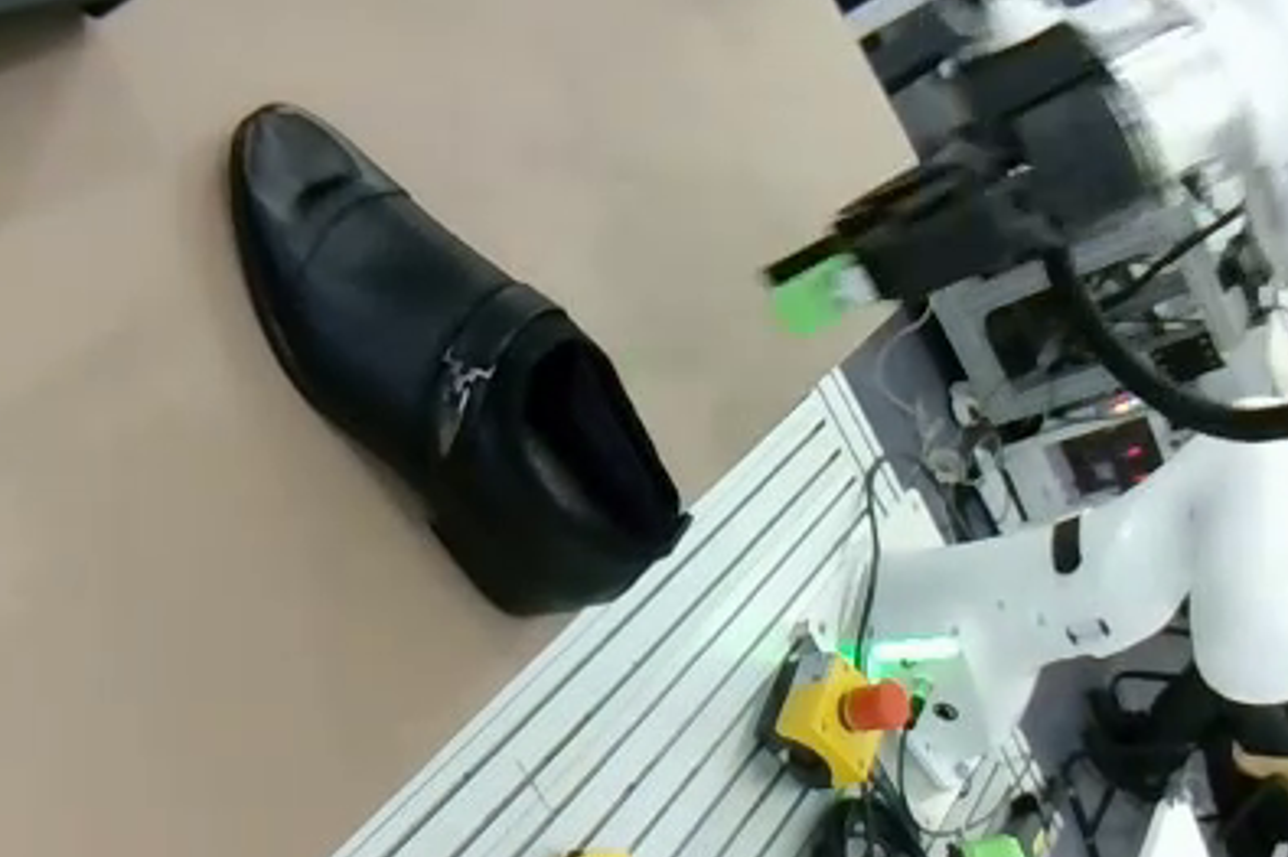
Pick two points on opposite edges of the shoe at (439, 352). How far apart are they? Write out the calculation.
Physical size ≈ 10.1 cm
Opposite edges: (349, 435), (517, 281)
Size in the image = √((517 − 349)² + (435 − 281)²) = 228 px
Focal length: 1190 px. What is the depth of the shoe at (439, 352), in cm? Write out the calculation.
Depth = focal length × physical size / size in the image = 1190 × 10.1 / 228 = 52.7 cm
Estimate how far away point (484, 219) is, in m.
0.615
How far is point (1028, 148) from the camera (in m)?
0.461
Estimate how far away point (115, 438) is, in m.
0.451
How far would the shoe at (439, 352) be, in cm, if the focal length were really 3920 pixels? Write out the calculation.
Depth = focal length × physical size / size in the image = 3920 × 10.1 / 228 = 173.6 cm
